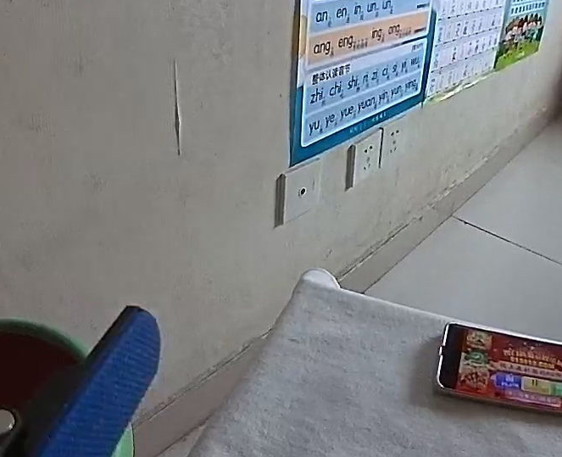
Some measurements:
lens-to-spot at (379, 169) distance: 989mm
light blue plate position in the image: not in this picture
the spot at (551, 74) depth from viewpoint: 1729mm
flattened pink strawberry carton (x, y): not found
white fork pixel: not in the image
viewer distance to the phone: 379mm
